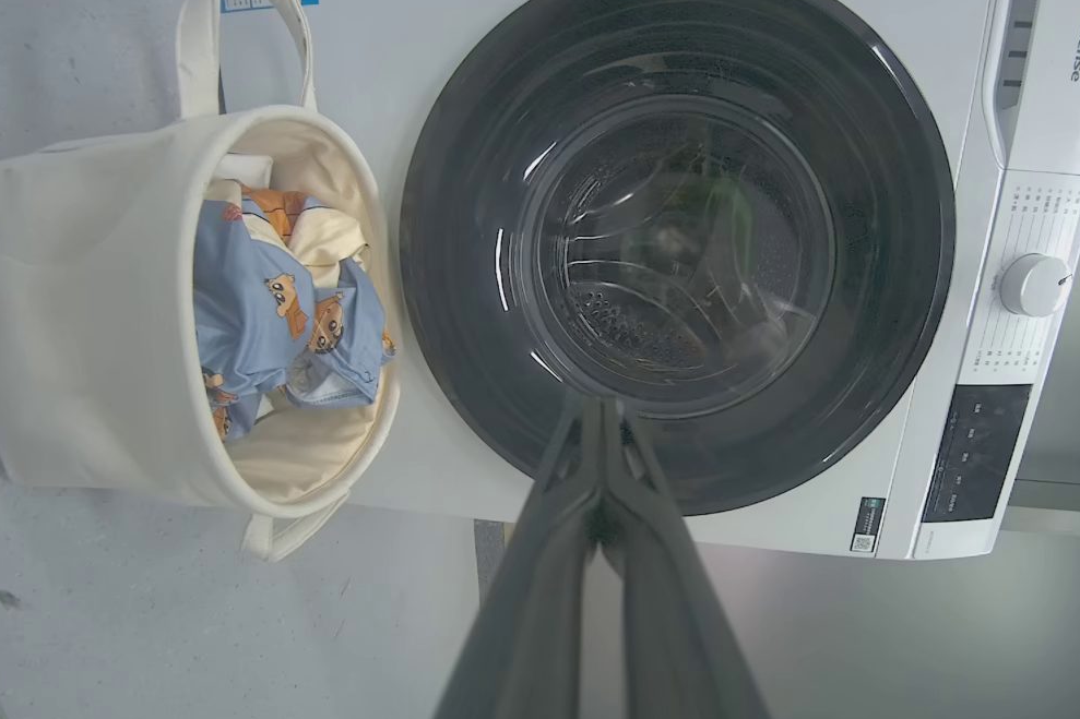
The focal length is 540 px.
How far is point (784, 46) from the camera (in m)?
0.42
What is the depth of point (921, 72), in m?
0.42
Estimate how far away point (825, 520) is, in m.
0.56
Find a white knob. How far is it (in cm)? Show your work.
Location: (1032, 285)
Endpoints: (1018, 313), (1044, 254)
Size in pixels = √((1044 − 1018)² + (313 − 254)²) = 64 px
True size ≈ 5.4 cm
Depth = focal length × true size / size in pixels = 540 × 5.4 / 64 = 45.6 cm
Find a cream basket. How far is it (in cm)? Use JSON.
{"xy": [73, 301], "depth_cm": 31.4}
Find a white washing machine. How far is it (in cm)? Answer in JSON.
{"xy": [1055, 94], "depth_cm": 42.1}
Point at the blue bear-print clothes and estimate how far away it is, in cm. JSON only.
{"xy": [269, 311], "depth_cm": 34.7}
